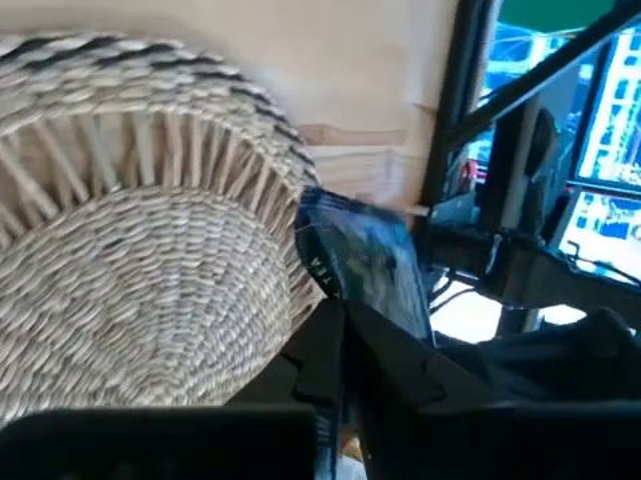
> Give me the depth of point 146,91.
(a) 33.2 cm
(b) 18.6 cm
b
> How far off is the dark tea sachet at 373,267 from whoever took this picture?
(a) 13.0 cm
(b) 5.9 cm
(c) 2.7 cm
a
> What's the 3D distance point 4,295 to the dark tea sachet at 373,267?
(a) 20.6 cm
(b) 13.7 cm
b
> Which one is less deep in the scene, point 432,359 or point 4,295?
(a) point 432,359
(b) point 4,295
a
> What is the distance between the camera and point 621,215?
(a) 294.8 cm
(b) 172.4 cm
a
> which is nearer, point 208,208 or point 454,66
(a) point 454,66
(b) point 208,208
b
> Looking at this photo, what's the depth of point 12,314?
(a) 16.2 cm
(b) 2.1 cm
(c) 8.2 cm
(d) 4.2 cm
a
